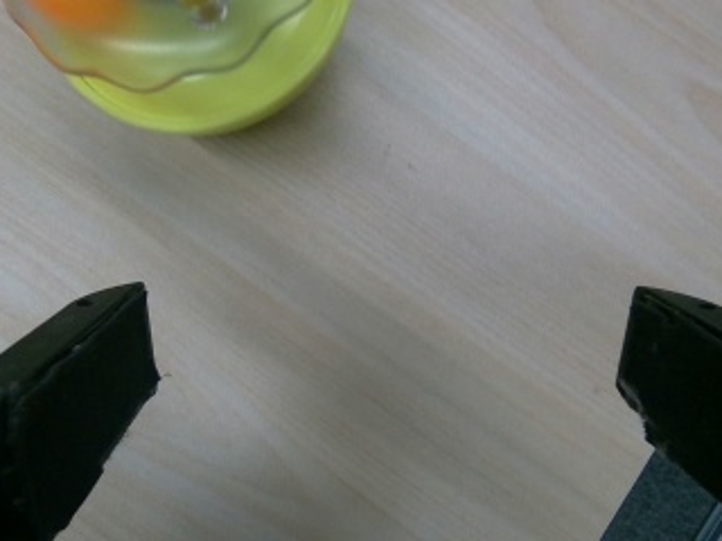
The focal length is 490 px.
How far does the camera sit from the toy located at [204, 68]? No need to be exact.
11 cm
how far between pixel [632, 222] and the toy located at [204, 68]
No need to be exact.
15 cm
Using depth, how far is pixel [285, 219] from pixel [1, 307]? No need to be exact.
10 cm
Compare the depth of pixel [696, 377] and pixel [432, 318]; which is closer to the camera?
pixel [696, 377]
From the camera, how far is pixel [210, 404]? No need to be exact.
16 cm
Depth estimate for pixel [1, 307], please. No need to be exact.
15 cm
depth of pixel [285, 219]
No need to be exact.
16 cm
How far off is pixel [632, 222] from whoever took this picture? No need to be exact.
17 cm
